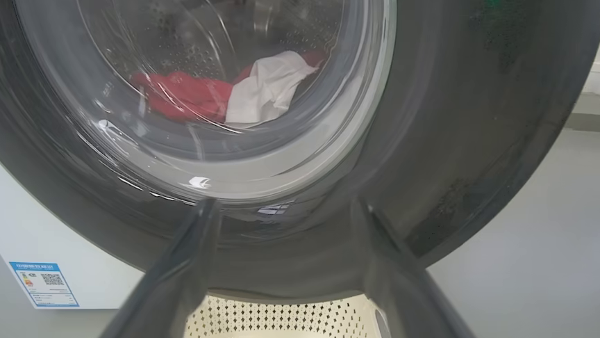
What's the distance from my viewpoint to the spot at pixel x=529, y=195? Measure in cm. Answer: ~94.1 cm
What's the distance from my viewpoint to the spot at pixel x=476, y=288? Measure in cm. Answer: ~67.2 cm
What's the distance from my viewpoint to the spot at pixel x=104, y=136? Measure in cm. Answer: ~35.3 cm
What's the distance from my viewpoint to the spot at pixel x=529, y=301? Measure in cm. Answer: ~65.8 cm
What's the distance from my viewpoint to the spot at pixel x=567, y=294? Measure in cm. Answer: ~68.0 cm
